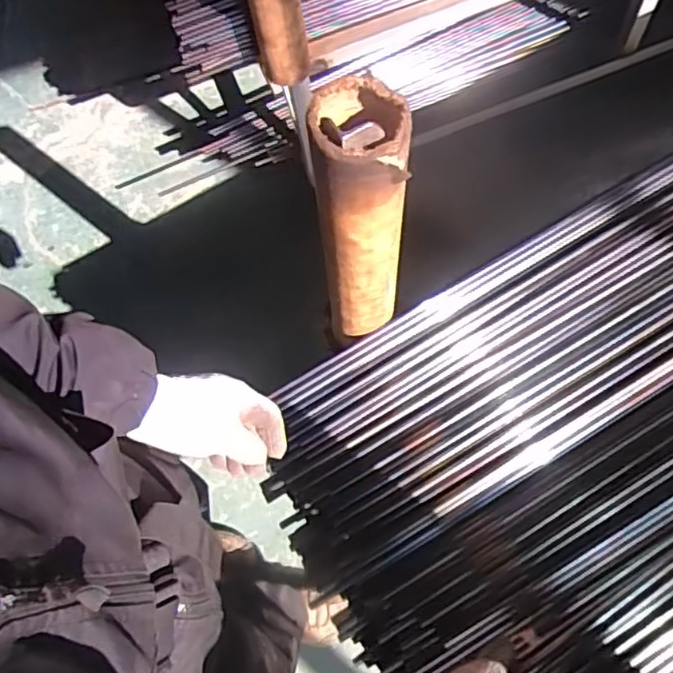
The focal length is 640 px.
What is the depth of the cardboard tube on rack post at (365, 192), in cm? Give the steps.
Opposite edges: (350, 76), (380, 329)
True size ≈ 27.9 cm
Size in pixels = √((380 − 350)² + (329 − 76)²) = 255 px
Depth = focal length × true size ÷ size in pixels = 640 × 27.9 ÷ 255 = 70.0 cm
